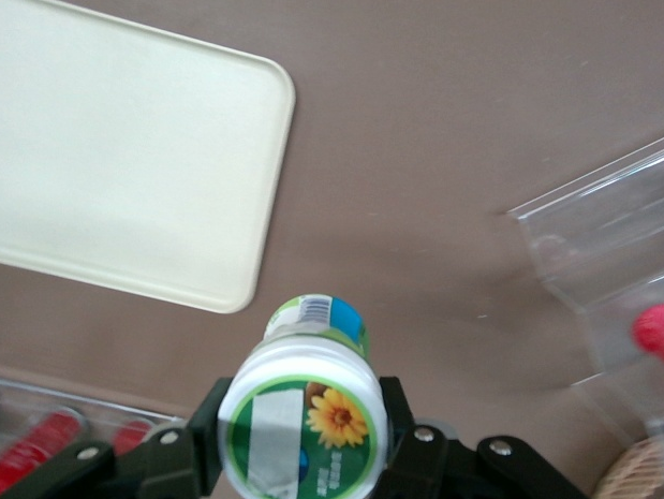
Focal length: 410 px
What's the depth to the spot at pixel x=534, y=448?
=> ~52.3 cm.
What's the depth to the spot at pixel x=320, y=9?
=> ~38.5 cm.
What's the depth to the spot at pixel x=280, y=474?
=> ~12.6 cm.
